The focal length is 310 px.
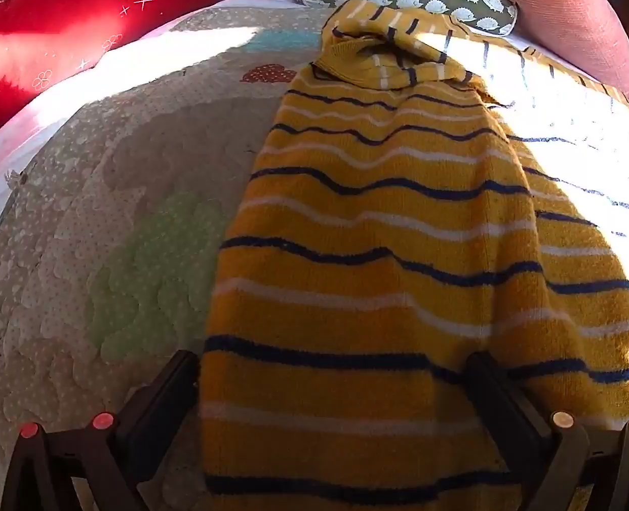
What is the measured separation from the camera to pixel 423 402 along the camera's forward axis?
0.077 meters

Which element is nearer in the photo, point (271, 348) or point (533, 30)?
point (271, 348)

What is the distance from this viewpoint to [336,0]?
36.2 cm

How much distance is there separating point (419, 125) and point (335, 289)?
105mm

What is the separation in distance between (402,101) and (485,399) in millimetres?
172

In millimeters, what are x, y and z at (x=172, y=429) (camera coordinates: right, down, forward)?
(-44, 52, 76)

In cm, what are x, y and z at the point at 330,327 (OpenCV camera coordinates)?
(0.5, 2.2, 9.3)

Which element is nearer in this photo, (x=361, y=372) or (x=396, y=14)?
(x=361, y=372)

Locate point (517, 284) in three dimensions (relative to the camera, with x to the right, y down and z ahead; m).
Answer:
(0.071, 0.010, 0.092)

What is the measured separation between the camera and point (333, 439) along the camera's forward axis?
0.074 metres

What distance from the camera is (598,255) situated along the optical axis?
0.102 m

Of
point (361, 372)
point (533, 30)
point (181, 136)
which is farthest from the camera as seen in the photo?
point (533, 30)

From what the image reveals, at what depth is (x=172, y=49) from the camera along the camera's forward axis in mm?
279

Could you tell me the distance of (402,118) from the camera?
0.155 meters

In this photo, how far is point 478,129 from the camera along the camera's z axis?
5.56 inches

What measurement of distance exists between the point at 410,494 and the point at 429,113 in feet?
0.577

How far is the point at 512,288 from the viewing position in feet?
0.303

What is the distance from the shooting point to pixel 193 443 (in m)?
0.085

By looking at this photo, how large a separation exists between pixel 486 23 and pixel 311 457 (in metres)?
0.624

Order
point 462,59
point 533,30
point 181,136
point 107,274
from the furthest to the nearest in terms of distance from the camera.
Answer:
point 533,30 → point 462,59 → point 181,136 → point 107,274

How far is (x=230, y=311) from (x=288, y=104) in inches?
5.31

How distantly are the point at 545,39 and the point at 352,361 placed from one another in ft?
2.248

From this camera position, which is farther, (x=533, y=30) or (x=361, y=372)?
(x=533, y=30)
